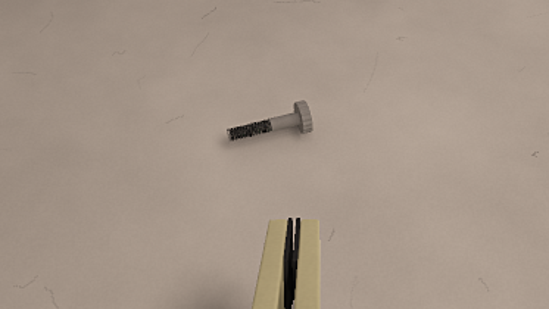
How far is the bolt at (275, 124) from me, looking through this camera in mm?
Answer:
In this image, the depth of the bolt at (275, 124) is roughly 197 millimeters.
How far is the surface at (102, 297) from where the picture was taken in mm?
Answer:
The distance from the camera to the surface at (102, 297) comes out to 164 millimeters.
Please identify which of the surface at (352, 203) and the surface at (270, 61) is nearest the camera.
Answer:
From the camera's viewpoint, the closer of the surface at (352, 203) and the surface at (270, 61) is the surface at (352, 203).
